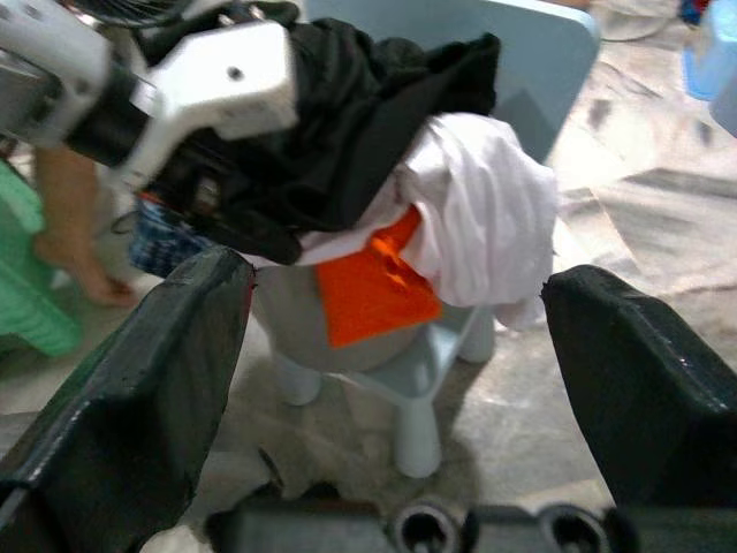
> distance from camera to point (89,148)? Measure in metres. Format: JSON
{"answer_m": 0.220}
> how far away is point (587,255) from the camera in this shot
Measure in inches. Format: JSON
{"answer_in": 44.4}
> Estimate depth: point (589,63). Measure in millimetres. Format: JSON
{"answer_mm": 503}
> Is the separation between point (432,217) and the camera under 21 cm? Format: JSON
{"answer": false}
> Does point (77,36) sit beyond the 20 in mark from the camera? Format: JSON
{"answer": false}
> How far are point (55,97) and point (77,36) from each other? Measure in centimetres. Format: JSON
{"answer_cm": 2.7}
